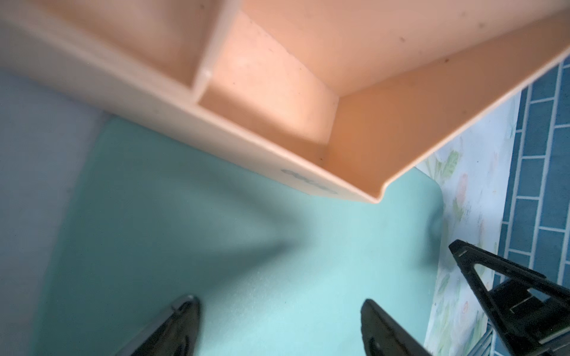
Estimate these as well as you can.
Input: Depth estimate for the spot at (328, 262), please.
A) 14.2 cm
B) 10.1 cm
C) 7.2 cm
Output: A)
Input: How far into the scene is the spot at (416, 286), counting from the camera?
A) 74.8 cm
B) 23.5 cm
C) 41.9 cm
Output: B)
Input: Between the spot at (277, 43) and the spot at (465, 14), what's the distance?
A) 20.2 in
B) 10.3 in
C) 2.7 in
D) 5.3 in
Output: C)
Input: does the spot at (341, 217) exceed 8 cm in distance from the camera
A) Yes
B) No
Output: A)
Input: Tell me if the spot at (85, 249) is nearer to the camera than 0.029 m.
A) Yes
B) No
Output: B)
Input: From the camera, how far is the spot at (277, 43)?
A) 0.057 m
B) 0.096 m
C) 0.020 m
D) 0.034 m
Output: B)
